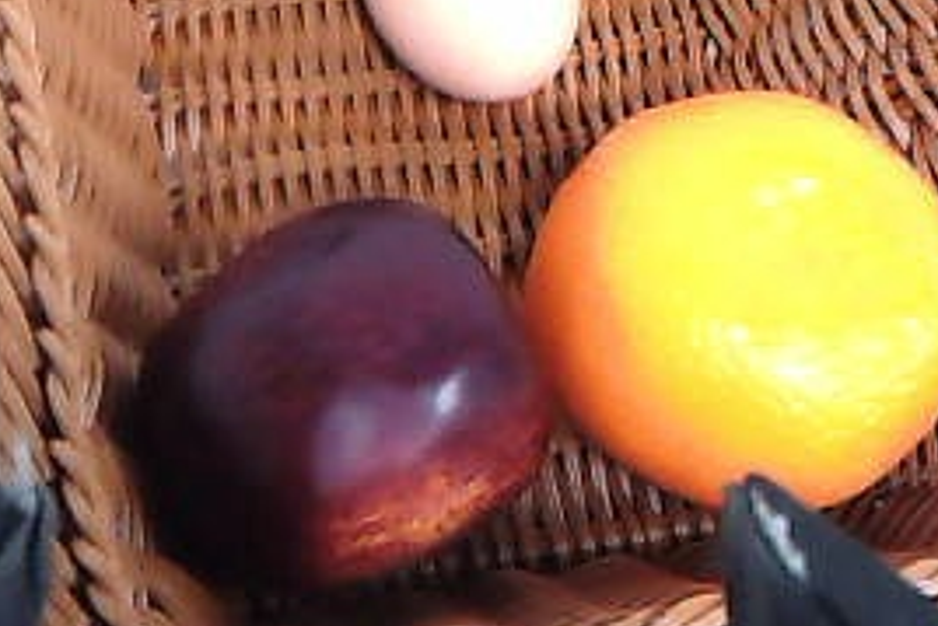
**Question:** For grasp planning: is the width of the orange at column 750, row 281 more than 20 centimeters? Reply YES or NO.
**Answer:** NO

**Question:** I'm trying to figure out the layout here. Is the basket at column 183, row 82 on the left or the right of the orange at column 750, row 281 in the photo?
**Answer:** left

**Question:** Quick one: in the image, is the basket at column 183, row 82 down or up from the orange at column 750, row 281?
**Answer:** up

